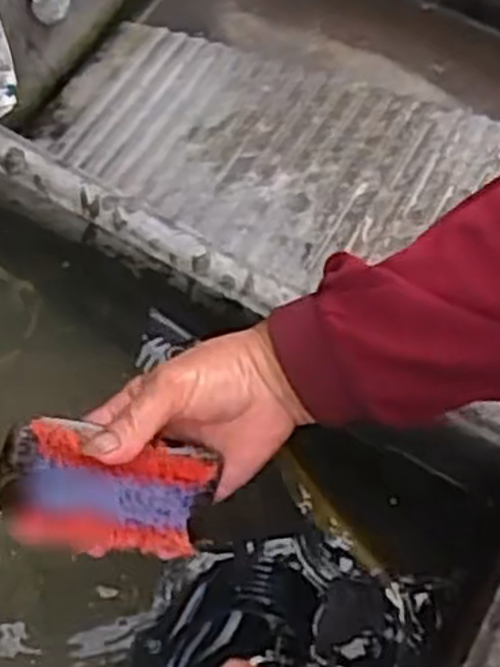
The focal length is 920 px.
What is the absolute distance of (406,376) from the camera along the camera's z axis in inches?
17.27

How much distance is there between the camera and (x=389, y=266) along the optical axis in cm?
43.9

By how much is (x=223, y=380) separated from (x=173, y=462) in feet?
0.162

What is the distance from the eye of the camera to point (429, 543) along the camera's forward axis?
615mm

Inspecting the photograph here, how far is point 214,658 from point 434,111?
450 millimetres

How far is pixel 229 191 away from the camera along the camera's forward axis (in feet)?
2.331

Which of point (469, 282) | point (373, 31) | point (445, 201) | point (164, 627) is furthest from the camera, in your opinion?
point (373, 31)

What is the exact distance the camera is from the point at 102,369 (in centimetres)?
65.0

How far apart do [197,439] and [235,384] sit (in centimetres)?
4.5

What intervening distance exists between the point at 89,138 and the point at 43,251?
154 millimetres

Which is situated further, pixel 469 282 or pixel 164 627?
pixel 164 627

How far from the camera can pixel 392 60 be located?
861mm

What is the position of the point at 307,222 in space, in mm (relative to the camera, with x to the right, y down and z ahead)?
(41, -83, 683)

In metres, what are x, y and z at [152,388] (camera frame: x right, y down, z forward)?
(-0.049, 0.027, 0.450)

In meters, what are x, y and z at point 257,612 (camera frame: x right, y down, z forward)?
(0.003, 0.154, 0.513)

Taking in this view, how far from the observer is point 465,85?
86.2 centimetres

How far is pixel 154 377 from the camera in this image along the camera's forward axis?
0.454m

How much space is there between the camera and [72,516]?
45.5 centimetres

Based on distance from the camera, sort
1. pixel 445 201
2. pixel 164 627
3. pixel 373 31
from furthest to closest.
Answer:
pixel 373 31 → pixel 445 201 → pixel 164 627

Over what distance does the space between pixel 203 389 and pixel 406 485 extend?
0.209 m

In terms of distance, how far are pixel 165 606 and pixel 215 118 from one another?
39.8cm

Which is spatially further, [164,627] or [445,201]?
[445,201]
